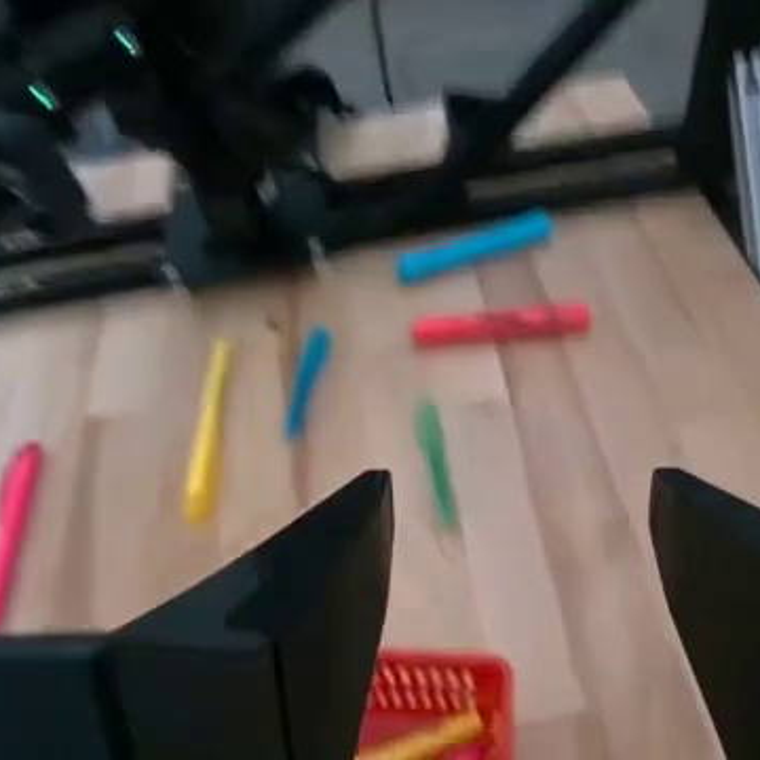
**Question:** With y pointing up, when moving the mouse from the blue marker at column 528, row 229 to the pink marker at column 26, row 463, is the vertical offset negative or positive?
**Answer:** Negative.

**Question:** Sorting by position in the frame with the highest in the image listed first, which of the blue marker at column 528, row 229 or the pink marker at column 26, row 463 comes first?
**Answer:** The blue marker.

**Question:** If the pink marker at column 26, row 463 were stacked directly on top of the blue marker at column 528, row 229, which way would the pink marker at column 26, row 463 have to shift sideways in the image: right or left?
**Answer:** Right.

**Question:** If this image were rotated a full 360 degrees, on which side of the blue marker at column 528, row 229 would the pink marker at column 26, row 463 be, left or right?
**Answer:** Left.

